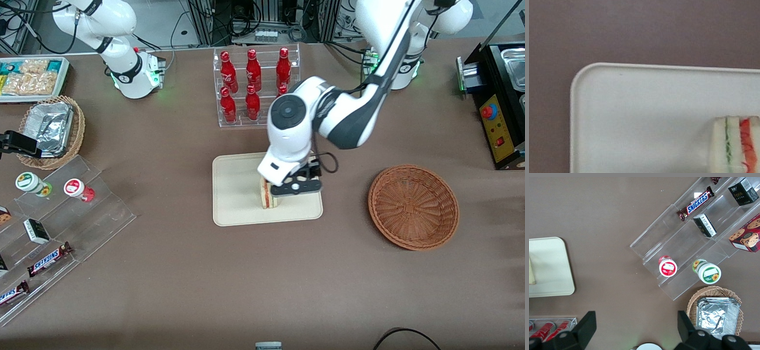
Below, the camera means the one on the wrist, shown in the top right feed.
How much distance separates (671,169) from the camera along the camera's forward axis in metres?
0.377

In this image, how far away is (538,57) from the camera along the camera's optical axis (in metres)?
0.379

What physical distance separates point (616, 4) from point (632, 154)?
165 millimetres

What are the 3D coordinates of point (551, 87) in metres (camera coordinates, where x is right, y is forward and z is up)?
(-0.104, 0.382, -0.002)

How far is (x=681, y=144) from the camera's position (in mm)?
373

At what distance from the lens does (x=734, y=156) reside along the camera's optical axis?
32.8 cm

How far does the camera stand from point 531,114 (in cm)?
38.8

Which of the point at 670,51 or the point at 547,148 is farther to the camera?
the point at 547,148

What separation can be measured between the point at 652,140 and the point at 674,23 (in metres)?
0.130

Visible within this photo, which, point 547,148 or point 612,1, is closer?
point 612,1

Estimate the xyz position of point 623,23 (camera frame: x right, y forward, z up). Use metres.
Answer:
(-0.023, 0.366, 0.067)

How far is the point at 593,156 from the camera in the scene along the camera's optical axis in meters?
0.384

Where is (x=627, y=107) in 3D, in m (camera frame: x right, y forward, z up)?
(-0.019, 0.374, -0.023)

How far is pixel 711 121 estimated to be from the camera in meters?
0.367

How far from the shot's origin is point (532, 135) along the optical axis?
390 mm

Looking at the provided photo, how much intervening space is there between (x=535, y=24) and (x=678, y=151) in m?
0.211

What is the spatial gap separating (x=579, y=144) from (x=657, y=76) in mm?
117

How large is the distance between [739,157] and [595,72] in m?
0.175

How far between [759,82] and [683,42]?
0.091 meters

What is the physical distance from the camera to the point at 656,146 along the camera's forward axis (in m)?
0.376
